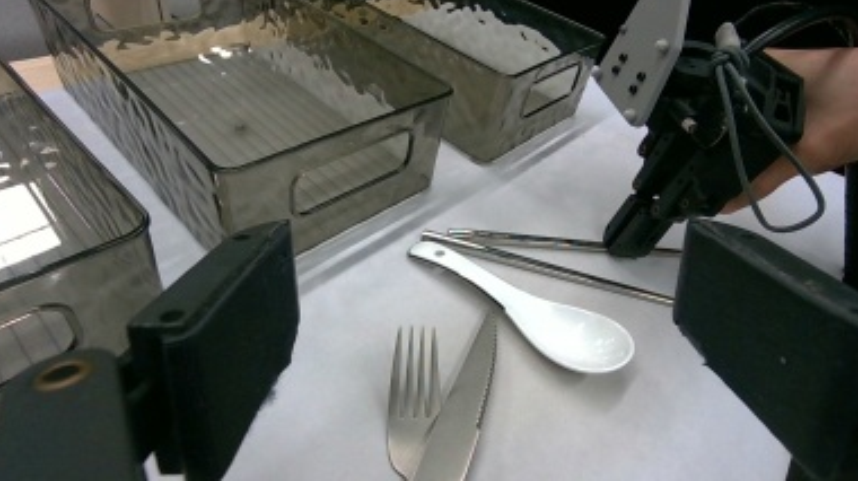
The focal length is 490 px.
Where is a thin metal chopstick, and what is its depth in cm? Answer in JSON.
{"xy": [486, 251], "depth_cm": 30.8}
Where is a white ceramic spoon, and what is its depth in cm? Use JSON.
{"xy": [574, 335], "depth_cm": 26.6}
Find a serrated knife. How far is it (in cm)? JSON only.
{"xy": [454, 434], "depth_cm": 21.2}
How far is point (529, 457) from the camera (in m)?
0.22
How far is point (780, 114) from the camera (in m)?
0.24
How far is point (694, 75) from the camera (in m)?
0.23
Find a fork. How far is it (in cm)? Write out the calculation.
Location: (414, 391)
Opposite edges: (389, 403), (441, 403)
Size in the image = 441 − 389 = 52 px
Real size ≈ 2.4 cm
Depth = focal length × real size ÷ size in the image = 490 × 2.4 ÷ 52 = 22.6 cm
